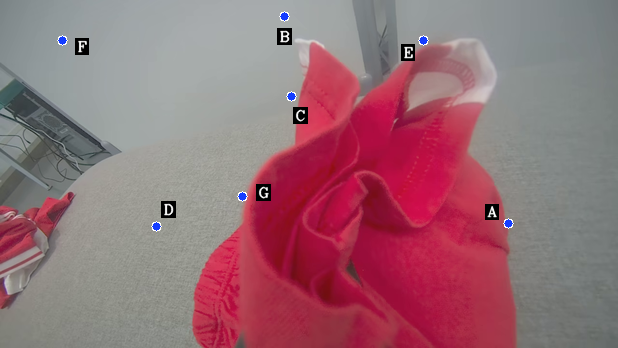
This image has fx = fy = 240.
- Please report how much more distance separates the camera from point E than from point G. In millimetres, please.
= 214
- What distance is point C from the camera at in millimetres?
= 589
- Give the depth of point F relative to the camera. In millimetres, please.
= 543
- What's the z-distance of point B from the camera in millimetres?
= 445
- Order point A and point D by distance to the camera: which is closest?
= point A
